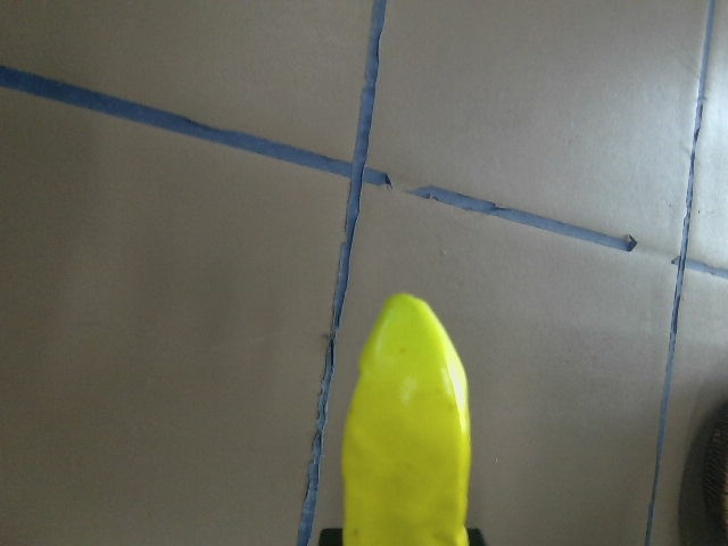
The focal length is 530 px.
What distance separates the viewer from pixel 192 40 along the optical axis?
0.295m

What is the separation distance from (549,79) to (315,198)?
241 millimetres

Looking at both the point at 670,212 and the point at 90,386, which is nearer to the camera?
the point at 90,386

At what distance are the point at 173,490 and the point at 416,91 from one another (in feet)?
0.985

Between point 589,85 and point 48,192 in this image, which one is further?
point 589,85

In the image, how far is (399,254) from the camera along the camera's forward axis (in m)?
0.372

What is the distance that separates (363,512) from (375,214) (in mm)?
248

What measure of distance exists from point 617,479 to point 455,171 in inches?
13.66

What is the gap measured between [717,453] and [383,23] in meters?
0.554

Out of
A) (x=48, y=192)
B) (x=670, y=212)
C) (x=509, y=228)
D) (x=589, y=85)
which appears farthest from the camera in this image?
(x=670, y=212)

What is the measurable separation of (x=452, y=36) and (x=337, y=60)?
10.0 centimetres

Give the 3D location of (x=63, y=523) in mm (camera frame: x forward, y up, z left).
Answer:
(273, -129, 157)

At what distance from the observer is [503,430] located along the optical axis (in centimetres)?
43.1

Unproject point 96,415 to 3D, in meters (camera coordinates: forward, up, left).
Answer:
(0.279, -0.074, 0.142)

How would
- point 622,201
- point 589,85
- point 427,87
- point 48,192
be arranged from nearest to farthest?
1. point 48,192
2. point 427,87
3. point 589,85
4. point 622,201

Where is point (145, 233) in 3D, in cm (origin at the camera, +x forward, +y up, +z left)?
(28.7, 2.3, 11.9)

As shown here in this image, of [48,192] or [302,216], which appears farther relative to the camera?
[302,216]

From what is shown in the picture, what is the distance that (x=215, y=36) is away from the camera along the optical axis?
0.301m

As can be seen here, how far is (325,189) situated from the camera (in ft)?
1.118

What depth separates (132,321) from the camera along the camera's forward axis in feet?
0.939

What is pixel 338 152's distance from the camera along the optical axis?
344 millimetres

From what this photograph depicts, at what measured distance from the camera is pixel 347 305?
352 millimetres

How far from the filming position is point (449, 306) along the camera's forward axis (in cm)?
39.7
